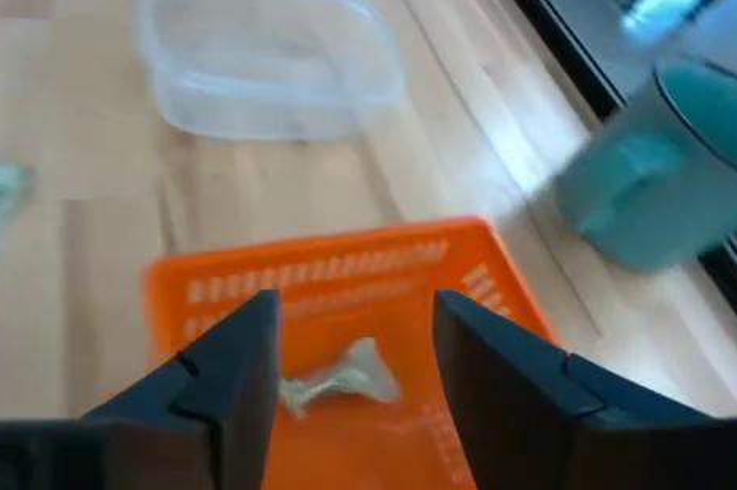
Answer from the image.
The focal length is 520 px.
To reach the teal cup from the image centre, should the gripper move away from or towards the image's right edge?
towards
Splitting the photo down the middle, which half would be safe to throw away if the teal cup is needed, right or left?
left
